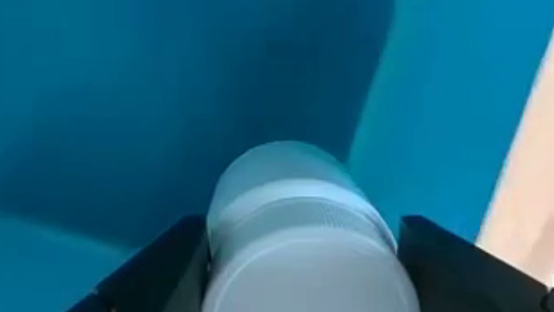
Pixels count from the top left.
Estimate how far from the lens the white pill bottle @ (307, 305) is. about 0.090 m
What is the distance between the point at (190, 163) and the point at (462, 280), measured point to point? about 0.108 m
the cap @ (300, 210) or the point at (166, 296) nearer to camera the point at (166, 296)
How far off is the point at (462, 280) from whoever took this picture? about 0.080 m
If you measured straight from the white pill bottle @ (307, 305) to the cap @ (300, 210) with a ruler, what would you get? about 0.015 m
